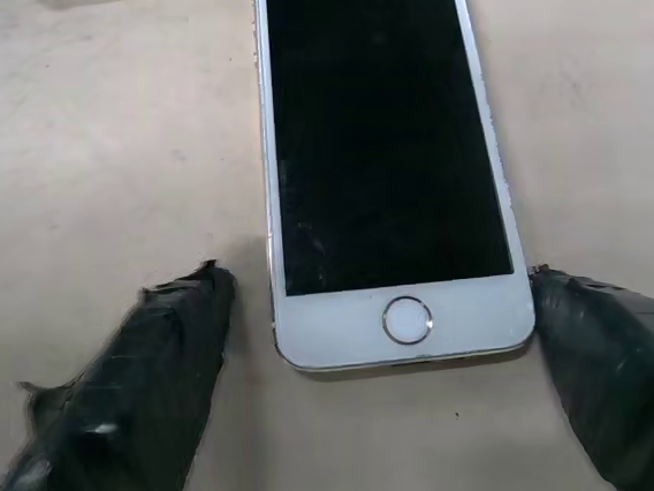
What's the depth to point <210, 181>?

11.5 cm

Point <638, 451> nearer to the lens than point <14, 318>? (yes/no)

Yes

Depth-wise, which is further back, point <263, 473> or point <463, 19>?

Point <463, 19>

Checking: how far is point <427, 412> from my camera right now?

9.3 cm

